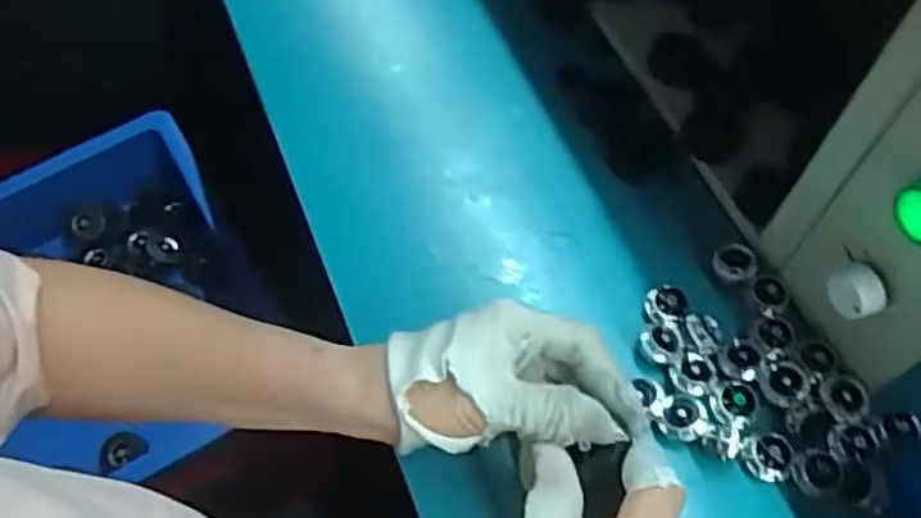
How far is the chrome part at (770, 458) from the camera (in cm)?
42.4
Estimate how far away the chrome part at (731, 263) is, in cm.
47.1
